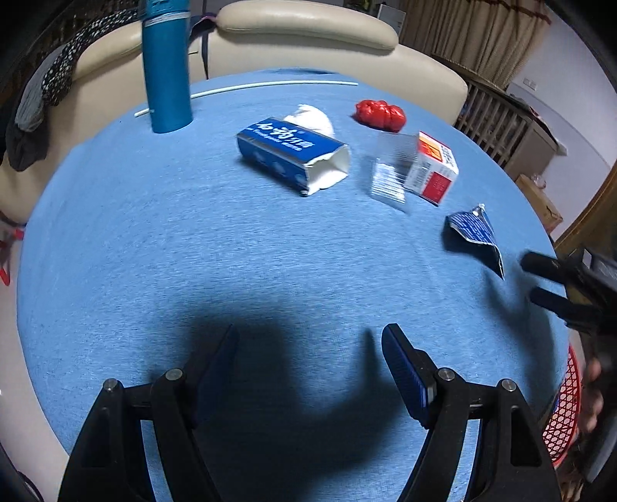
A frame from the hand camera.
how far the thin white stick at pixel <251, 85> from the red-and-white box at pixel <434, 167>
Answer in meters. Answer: 0.410 metres
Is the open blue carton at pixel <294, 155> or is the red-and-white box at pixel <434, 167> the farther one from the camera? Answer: The red-and-white box
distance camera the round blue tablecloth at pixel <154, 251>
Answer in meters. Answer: 0.143 metres
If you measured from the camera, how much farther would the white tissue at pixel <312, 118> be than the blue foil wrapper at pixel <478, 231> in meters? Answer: 0.045 metres
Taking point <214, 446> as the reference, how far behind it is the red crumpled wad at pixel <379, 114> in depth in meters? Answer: 0.203 metres
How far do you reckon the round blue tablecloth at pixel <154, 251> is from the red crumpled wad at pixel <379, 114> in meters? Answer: 0.337 metres
